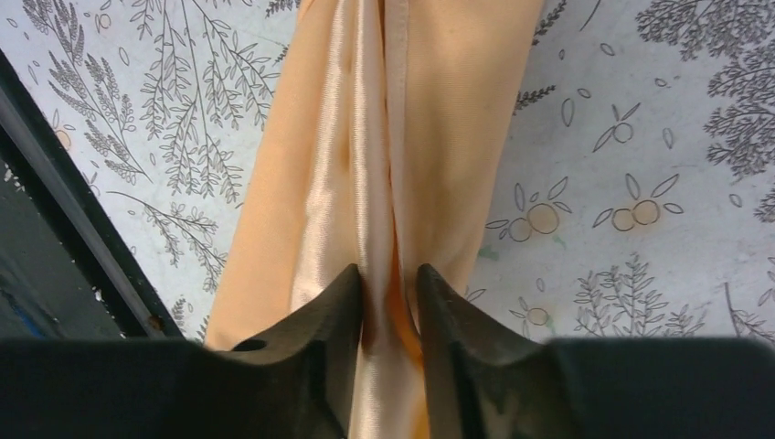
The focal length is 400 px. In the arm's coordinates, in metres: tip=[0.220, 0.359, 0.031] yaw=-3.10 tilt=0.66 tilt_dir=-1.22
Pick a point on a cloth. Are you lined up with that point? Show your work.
Cloth: pixel (369, 191)
Where the gripper would land, going straight down: (389, 272)
Error right in the image: about -0.005 m
Error up in the image: about 0.032 m
Image right, in the arm's axes = (cos(yaw), sin(yaw)) = (cos(-3.10), sin(-3.10)) = (-0.999, -0.042)
Image up, in the arm's axes = (-sin(yaw), cos(yaw)) = (0.042, -0.999)
Move = error right * image right + error up * image up = -0.005 * (-0.999, -0.042) + 0.032 * (0.042, -0.999) = (0.006, -0.032) m
New position = tip + move = (0.220, 0.359) + (0.006, -0.032) = (0.226, 0.327) m
Distance to move = sqrt(0.006^2 + (-0.032)^2) = 0.033 m
Lined up (within 0.02 m)? 0.033 >= 0.02, so no
